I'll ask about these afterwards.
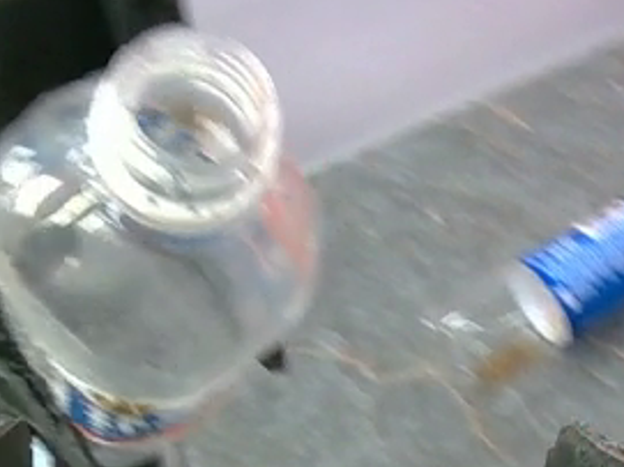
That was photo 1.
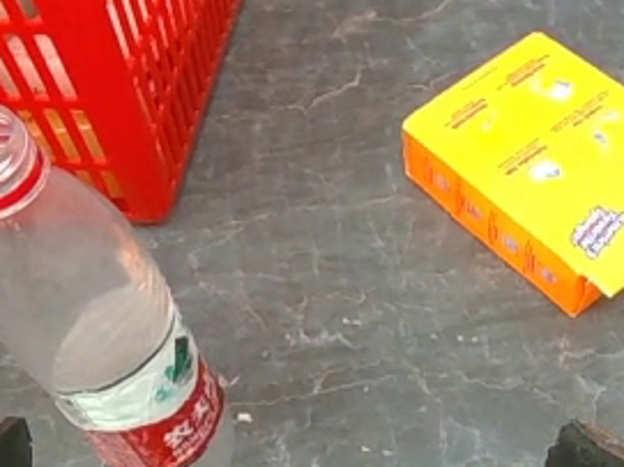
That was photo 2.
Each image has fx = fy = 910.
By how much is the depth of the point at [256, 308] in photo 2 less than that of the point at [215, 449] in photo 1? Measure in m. 0.075 m
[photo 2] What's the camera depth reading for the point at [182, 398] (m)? 0.359 m
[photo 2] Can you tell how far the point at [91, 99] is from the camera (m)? 0.435 m
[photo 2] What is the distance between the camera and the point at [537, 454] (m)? 0.415 m
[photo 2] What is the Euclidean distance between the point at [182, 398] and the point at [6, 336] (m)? 0.080 m
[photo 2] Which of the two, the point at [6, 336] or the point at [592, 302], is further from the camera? the point at [592, 302]
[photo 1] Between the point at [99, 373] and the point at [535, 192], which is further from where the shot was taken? the point at [535, 192]
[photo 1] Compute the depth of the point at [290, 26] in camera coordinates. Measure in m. 0.797 m
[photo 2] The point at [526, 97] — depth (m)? 0.496 m
